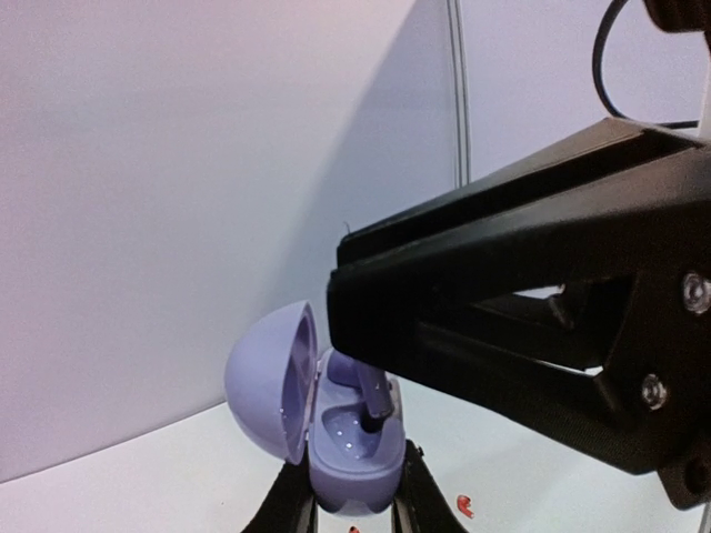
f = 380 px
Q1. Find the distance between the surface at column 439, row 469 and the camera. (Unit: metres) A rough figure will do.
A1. Approximately 0.44 metres.

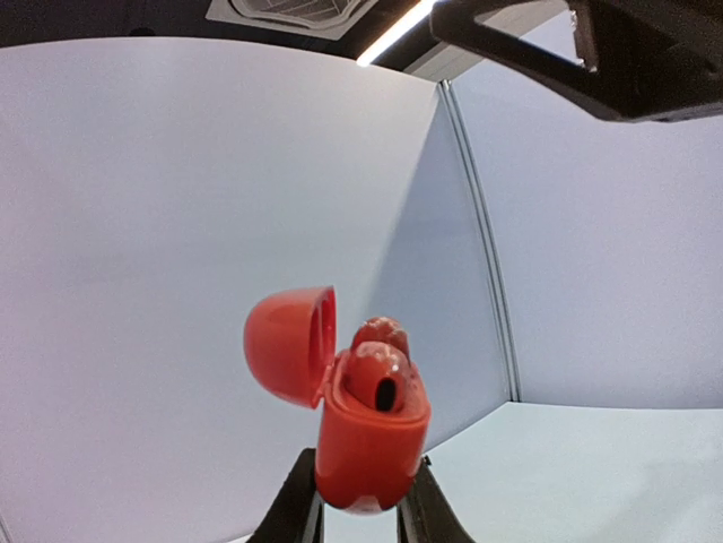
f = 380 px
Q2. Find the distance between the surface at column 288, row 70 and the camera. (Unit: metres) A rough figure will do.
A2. Approximately 0.75 metres.

